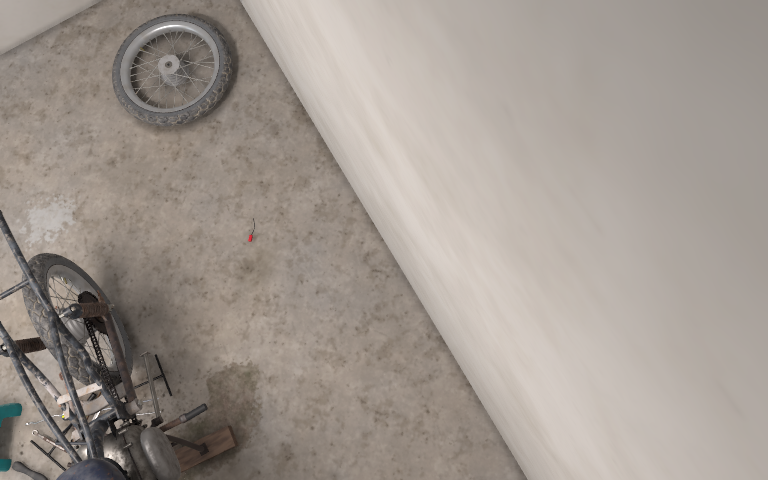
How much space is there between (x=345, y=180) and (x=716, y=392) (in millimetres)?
2451

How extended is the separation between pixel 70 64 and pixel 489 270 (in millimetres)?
2825

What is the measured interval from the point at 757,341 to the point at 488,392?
172.9 centimetres

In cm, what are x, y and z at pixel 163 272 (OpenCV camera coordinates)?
(-94.1, 13.9, 278.1)

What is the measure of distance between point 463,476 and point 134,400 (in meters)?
1.24

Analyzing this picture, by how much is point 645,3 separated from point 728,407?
277 mm

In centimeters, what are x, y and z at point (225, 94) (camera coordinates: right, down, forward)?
(-72.2, -66.2, 296.8)

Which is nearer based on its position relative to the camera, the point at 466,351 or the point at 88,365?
the point at 466,351

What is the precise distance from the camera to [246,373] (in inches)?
104.25

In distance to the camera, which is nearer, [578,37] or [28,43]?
[578,37]

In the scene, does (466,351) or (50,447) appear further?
(50,447)

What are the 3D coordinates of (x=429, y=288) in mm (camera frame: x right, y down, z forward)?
(138, 147, 1975)

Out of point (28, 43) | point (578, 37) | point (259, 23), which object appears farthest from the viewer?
point (28, 43)

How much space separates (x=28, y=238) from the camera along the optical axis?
2.87 metres

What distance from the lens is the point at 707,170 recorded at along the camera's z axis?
302 millimetres

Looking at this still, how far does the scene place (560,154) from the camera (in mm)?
455

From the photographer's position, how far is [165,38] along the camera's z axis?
3.06 metres

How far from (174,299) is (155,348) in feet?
0.70

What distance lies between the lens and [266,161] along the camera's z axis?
2871 millimetres

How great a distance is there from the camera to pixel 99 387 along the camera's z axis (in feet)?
6.98

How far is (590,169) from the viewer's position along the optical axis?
42.2 centimetres

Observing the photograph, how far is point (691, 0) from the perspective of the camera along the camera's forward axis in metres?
0.25

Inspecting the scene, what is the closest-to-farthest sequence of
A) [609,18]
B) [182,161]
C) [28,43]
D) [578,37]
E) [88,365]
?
[609,18], [578,37], [88,365], [182,161], [28,43]
